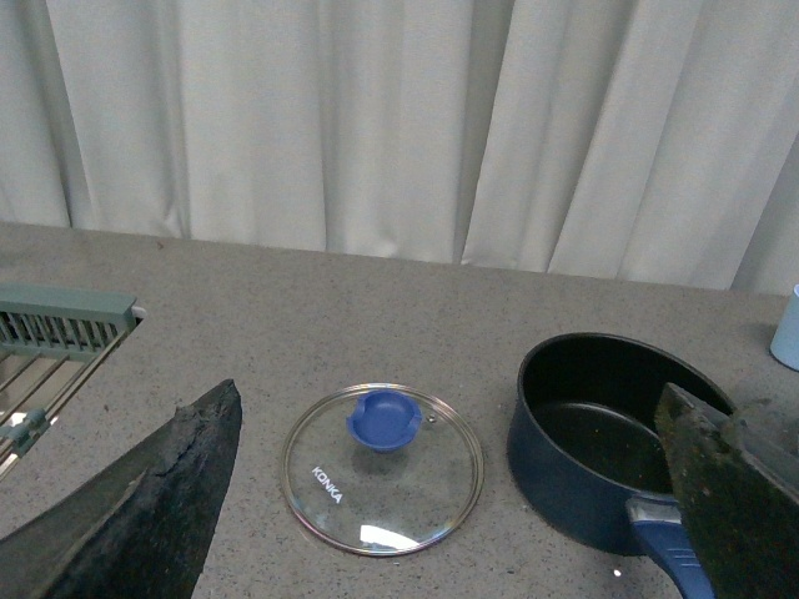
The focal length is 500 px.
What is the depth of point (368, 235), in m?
0.72
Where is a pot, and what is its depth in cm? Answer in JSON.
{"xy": [587, 377], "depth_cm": 47.3}
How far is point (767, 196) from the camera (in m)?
0.64
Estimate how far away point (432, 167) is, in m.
0.64
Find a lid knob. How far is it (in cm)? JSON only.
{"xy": [383, 423], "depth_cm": 40.3}
